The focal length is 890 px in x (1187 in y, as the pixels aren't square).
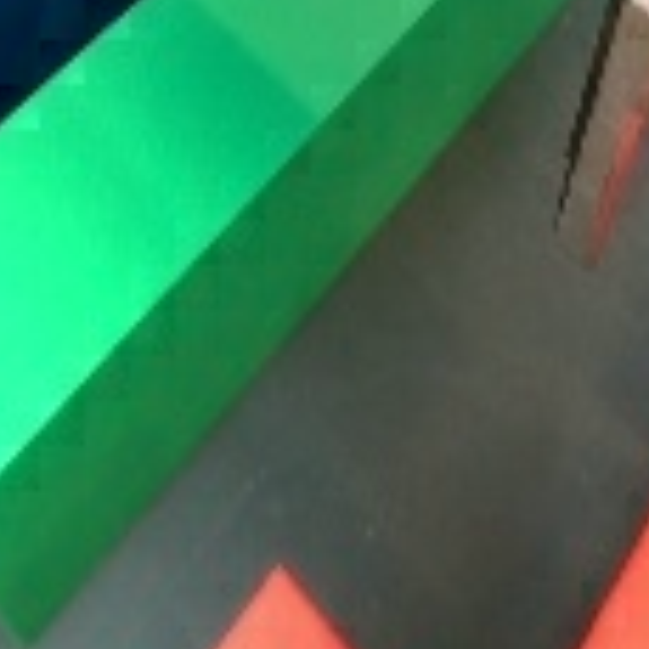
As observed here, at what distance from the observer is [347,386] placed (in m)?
0.16

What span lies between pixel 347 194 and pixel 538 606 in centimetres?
6.0

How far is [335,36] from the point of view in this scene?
0.469ft

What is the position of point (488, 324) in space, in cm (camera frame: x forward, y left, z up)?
(16.4, -3.0, 0.0)

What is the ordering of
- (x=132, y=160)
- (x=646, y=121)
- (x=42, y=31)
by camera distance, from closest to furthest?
(x=646, y=121) → (x=132, y=160) → (x=42, y=31)

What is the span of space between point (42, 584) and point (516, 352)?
0.277 feet

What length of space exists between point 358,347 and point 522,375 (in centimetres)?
3.0

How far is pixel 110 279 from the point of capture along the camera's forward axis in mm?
125

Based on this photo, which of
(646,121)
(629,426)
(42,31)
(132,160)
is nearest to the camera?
(646,121)

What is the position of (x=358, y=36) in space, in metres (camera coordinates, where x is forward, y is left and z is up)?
(0.143, -0.006, 0.036)

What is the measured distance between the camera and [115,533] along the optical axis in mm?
146

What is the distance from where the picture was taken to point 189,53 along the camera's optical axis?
0.465 feet

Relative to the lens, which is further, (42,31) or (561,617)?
(42,31)

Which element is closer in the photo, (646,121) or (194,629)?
(646,121)

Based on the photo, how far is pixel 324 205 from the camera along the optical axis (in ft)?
0.49

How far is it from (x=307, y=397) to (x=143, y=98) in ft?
0.16

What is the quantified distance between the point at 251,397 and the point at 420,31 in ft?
0.18

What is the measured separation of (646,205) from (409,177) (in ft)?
0.16

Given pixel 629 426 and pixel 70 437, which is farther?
pixel 629 426

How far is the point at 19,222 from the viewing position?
129 millimetres

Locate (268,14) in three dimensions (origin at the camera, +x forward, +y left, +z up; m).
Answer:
(0.145, 0.009, 0.039)

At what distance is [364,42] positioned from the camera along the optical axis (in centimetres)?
14.3

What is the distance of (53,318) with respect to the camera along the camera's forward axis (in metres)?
0.12
